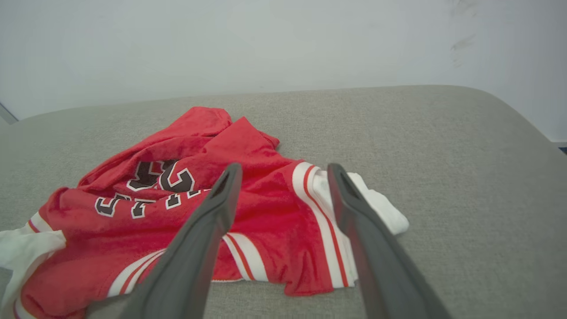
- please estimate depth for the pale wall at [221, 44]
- 51.2cm.
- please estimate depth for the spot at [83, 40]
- 52.9cm.
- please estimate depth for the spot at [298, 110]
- 34.7cm.
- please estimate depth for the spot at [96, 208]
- 19.4cm.
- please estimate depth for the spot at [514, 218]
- 18.7cm.
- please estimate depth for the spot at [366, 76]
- 53.1cm.
